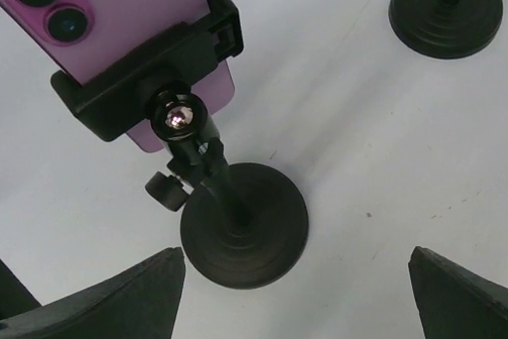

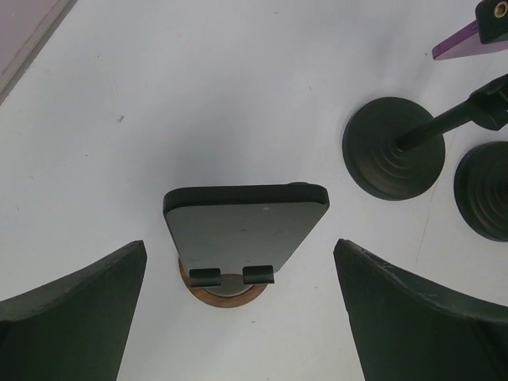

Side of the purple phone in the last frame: right.
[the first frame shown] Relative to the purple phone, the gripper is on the right.
